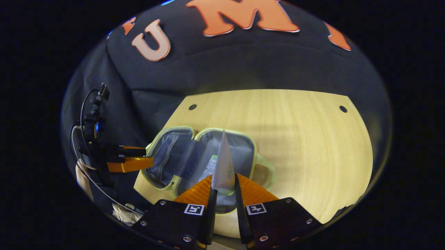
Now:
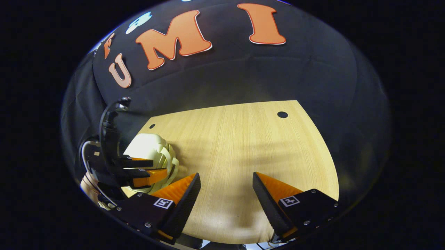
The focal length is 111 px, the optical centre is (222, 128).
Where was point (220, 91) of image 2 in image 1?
[292, 75]
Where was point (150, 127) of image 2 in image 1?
[189, 108]
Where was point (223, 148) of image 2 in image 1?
[307, 140]
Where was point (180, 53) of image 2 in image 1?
[258, 25]
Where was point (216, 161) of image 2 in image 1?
[304, 155]
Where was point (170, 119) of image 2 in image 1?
[221, 100]
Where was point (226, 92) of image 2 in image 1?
[297, 78]
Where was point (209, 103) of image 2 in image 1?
[275, 85]
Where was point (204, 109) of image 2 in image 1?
[266, 91]
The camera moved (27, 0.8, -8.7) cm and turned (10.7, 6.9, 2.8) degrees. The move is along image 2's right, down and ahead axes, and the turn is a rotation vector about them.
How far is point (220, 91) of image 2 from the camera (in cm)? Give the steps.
Same point in image 1: (292, 75)
Lens distortion: too large to triangulate
Estimated depth ≈ 55.6 cm
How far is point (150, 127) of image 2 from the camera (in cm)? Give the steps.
Same point in image 1: (189, 108)
Lens distortion: too large to triangulate
Estimated depth ≈ 71.2 cm
